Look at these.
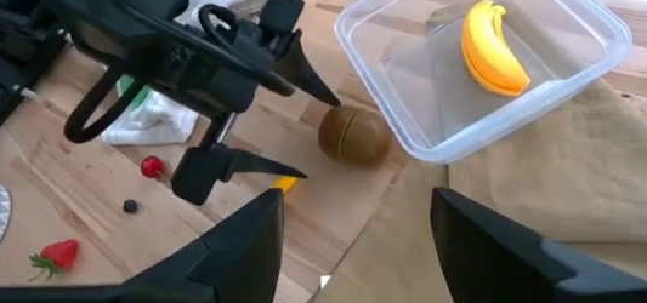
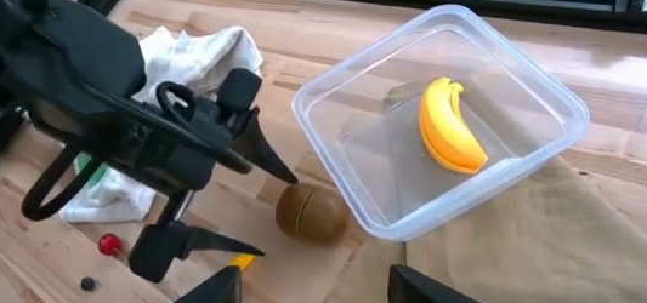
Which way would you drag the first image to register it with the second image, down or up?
Down
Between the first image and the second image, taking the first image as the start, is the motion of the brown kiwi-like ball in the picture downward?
Yes
